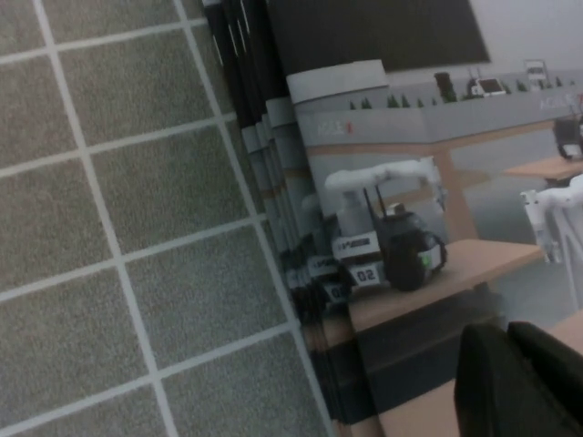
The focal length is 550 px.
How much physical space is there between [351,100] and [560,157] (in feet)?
0.305

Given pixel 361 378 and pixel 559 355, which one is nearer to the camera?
pixel 559 355

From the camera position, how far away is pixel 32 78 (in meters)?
0.198

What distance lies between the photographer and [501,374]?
88mm

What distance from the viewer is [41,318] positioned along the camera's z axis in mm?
180

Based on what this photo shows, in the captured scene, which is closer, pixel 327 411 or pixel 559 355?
pixel 559 355

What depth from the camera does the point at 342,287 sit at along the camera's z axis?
0.182 meters

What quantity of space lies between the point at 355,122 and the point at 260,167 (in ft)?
0.125

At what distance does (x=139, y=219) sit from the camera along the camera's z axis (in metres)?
0.195

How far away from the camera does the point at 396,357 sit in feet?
0.592

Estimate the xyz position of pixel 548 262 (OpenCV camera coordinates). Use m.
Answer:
(0.097, 0.014, 0.207)

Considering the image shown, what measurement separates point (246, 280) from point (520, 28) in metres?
0.158

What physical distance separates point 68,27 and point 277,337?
138 millimetres

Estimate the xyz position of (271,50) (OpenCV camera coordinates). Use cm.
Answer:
(-0.6, -6.2, 19.6)

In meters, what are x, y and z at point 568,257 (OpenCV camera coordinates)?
(0.107, 0.012, 0.211)

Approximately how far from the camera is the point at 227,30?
20.8 cm

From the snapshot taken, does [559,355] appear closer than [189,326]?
Yes

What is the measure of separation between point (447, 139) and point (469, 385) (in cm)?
12.5

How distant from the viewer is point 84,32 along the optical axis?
207 millimetres

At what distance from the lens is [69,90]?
0.200 metres

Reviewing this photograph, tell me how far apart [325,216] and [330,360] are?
0.048 metres
